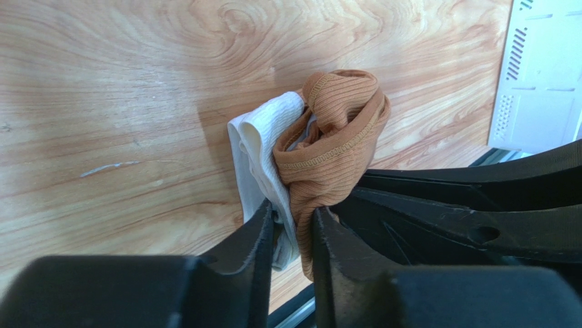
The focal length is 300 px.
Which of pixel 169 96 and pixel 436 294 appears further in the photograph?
pixel 169 96

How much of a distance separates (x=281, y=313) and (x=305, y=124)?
5.32 inches

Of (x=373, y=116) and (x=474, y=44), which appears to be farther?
(x=474, y=44)

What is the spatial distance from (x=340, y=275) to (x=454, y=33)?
0.932 feet

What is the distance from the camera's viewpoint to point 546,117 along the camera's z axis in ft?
1.189

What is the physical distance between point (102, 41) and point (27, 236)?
0.068 metres

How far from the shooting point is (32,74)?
87mm

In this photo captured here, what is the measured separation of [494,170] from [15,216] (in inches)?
7.08

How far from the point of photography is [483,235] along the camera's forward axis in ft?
0.339

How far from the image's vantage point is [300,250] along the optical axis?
0.138 metres

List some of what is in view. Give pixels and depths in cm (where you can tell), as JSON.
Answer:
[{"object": "cream-white band", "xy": [256, 146]}, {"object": "underwear", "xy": [334, 130], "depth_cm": 12.3}]

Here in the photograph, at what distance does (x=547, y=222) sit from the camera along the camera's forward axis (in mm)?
92

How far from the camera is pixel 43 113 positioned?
0.090 metres

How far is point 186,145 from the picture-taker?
0.124m

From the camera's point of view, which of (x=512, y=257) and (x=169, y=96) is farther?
(x=169, y=96)

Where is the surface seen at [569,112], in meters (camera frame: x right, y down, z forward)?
(0.326, -0.065, 0.347)

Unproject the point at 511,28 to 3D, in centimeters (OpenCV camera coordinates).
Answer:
(26.7, -17.0, 35.9)

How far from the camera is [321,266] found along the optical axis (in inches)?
4.21
